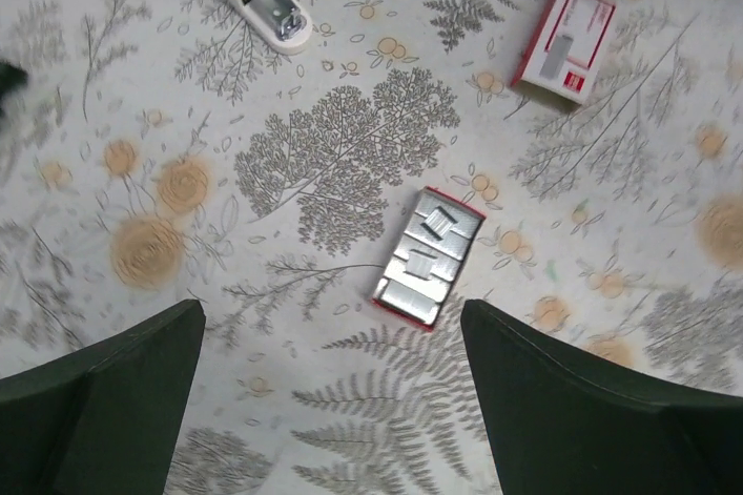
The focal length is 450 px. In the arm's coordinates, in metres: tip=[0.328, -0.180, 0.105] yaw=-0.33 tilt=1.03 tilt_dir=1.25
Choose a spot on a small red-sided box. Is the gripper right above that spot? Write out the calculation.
Small red-sided box: pixel (573, 37)
Spot straight below the gripper: (338, 309)
Gap right in the picture ~ 0.128 m
Gap up in the picture ~ 0.150 m
Picture right, in the arm's axes = (cos(yaw), sin(yaw)) = (cos(-0.33), sin(-0.33)) = (0.946, -0.324)
Picture up, in the arm's axes = (-sin(yaw), cos(yaw)) = (0.324, 0.946)
Move = gap right * picture right + gap up * picture up = 0.128 * (0.946, -0.324) + 0.150 * (0.324, 0.946) = (0.170, 0.100) m
Goal = tip + move = (0.328, -0.180) + (0.170, 0.100) = (0.498, -0.080) m
Distance to move = sqrt(0.170**2 + 0.100**2) = 0.197 m
Lined up (within 0.02 m)? 0.197 >= 0.02, so no
